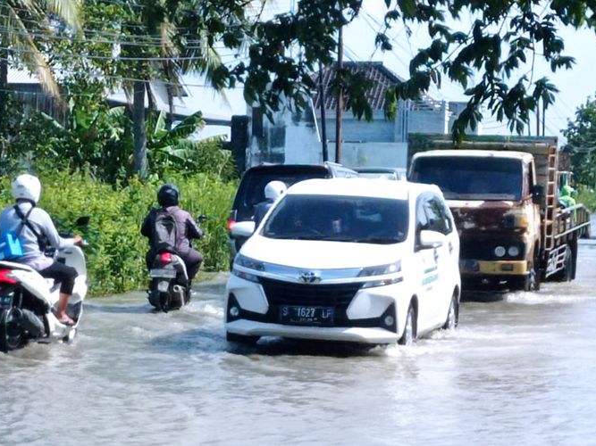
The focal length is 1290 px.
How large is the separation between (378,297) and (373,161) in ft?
162

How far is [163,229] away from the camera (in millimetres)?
15724

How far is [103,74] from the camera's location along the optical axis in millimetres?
32571

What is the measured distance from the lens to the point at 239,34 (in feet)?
51.8

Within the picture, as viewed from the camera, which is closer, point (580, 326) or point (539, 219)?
point (580, 326)

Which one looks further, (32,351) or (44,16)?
(44,16)

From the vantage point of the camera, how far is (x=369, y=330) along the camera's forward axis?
12.0 metres

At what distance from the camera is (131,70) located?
32691 millimetres

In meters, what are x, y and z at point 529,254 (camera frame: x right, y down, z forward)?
(3.40, 0.47, 18.97)

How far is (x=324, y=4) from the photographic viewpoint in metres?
14.8

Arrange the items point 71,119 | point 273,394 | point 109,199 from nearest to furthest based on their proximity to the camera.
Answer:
point 273,394, point 109,199, point 71,119

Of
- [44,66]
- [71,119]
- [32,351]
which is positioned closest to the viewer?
[32,351]

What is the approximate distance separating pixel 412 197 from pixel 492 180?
587cm

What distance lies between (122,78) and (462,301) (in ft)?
51.3

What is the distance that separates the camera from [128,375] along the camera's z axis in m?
11.0

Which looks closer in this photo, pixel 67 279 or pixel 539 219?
pixel 67 279

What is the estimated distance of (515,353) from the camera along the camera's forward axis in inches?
506

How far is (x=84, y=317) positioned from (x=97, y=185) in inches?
196

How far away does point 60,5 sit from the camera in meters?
29.2

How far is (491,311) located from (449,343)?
410 cm

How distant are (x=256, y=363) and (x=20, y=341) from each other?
2.34m

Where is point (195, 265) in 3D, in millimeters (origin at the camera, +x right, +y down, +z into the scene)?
(-1285, 531, 16167)

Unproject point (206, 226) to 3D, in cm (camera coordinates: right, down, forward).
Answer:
(-158, 5, 2247)
